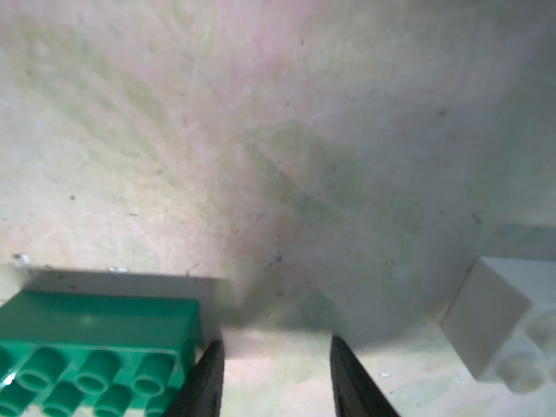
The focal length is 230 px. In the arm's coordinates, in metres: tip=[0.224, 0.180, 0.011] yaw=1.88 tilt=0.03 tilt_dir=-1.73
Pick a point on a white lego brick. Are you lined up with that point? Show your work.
White lego brick: at (521, 323)
Going straight down, the gripper lands at: (271, 346)
Error right in the image: about 0.065 m
Error up in the image: about 0.037 m
Image right, in the arm's axes = (cos(yaw), sin(yaw)) = (cos(1.88), sin(1.88)) = (-0.304, 0.953)
Image up, in the arm's axes = (-sin(yaw), cos(yaw)) = (-0.953, -0.304)
Move = error right * image right + error up * image up = 0.065 * (-0.304, 0.953) + 0.037 * (-0.953, -0.304) = (-0.055, 0.051) m
New position = tip + move = (0.224, 0.180) + (-0.055, 0.051) = (0.169, 0.231) m
Distance to move = sqrt((-0.055)^2 + 0.051^2) = 0.075 m
Lined up (within 0.02 m)? 0.075 >= 0.02, so no
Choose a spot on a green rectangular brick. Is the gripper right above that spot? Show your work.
Green rectangular brick: at (101, 352)
Going straight down, the gripper lands at: (271, 346)
Error right in the image: about -0.049 m
Error up in the image: about 0.024 m, after correcting for the viewing angle (in raw pixels, the point is below the landing spot)
Image right, in the arm's axes = (cos(yaw), sin(yaw)) = (cos(1.88), sin(1.88)) = (-0.304, 0.953)
Image up, in the arm's axes = (-sin(yaw), cos(yaw)) = (-0.953, -0.304)
Move = error right * image right + error up * image up = -0.049 * (-0.304, 0.953) + 0.024 * (-0.953, -0.304) = (-0.008, -0.054) m
New position = tip + move = (0.224, 0.180) + (-0.008, -0.054) = (0.216, 0.126) m
Distance to move = sqrt((-0.008)^2 + (-0.054)^2) = 0.055 m
Lined up (within 0.02 m)? 0.055 >= 0.02, so no
